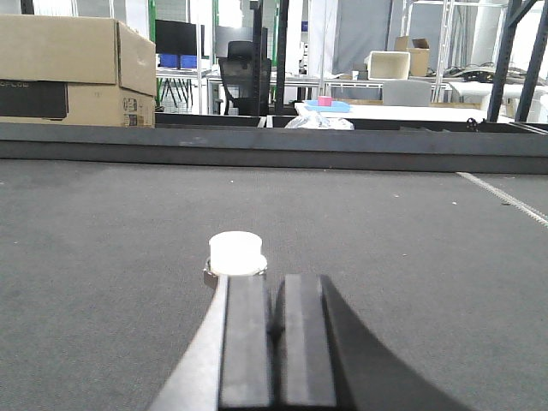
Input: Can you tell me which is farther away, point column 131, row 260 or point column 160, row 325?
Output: Point column 131, row 260.
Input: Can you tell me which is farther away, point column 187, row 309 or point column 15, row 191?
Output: Point column 15, row 191.
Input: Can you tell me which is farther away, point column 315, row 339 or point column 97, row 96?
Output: Point column 97, row 96.
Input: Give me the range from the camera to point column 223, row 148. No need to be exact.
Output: 36 inches.
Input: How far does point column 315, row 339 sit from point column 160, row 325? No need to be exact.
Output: 13 inches.
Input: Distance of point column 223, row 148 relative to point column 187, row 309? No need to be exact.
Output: 21 inches.
